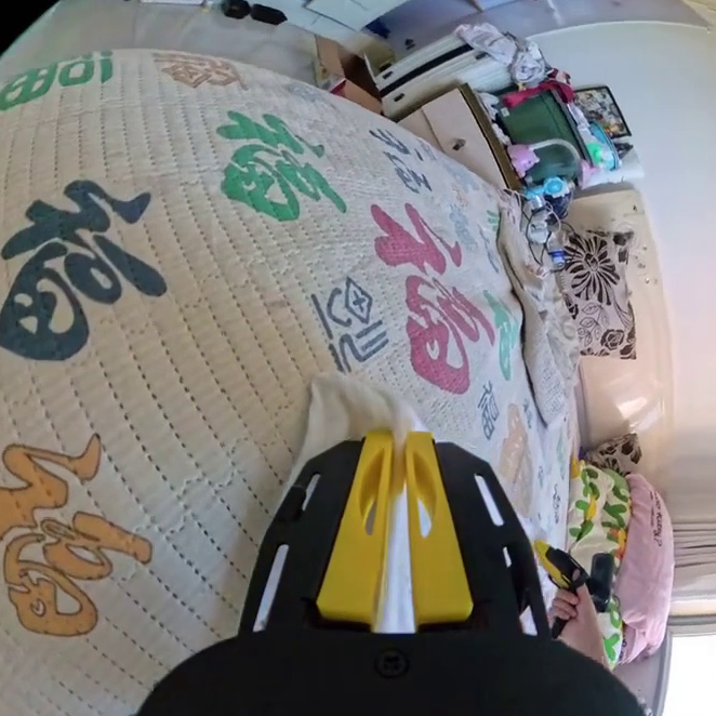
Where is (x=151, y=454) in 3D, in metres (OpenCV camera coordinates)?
(-0.089, 0.036, 0.109)

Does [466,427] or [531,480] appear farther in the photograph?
[531,480]

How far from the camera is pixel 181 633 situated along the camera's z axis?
0.08 meters

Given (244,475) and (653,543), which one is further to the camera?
(653,543)

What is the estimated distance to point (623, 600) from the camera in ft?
2.07

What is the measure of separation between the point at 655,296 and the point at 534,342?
1405mm

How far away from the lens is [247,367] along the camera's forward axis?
0.504 feet

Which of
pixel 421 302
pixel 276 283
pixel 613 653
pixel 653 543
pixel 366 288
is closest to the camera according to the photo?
pixel 276 283

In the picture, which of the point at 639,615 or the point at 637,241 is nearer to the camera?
the point at 639,615

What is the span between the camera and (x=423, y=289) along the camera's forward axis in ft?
1.07

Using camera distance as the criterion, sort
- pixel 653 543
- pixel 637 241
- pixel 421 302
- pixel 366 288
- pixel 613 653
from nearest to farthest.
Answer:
pixel 366 288
pixel 421 302
pixel 613 653
pixel 653 543
pixel 637 241

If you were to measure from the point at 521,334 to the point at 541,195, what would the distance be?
988 millimetres

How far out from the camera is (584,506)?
89.0 cm

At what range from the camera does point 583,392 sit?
1.50 m

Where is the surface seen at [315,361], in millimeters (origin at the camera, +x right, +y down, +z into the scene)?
(-26, 2, 186)

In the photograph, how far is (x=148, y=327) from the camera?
4.90 inches

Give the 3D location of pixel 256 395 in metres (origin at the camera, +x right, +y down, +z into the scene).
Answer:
(-0.053, 0.018, 0.153)

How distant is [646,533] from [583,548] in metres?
0.44

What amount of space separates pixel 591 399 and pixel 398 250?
6.047 ft

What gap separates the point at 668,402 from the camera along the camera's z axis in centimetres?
121.9

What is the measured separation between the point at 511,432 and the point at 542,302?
404 mm

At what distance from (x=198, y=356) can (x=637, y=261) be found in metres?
1.97

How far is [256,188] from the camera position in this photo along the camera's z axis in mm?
194
